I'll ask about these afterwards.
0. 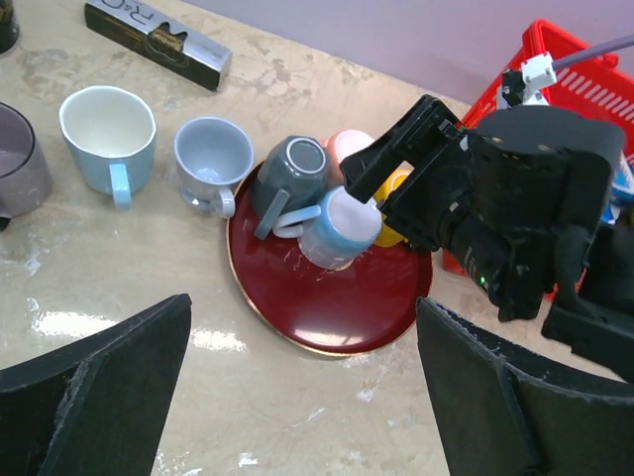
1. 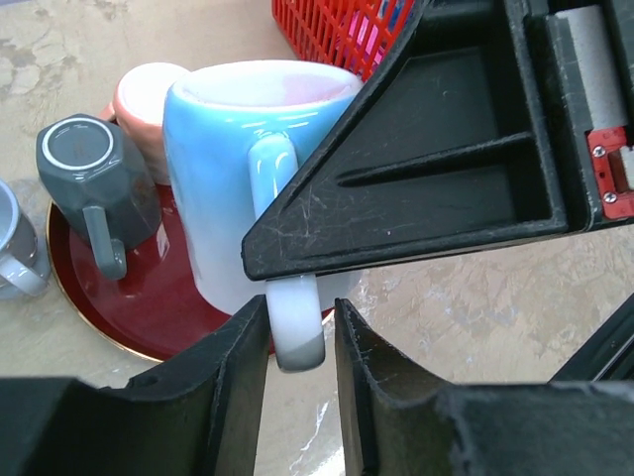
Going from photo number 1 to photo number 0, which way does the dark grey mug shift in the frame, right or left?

right

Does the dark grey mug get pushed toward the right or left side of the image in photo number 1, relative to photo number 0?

left

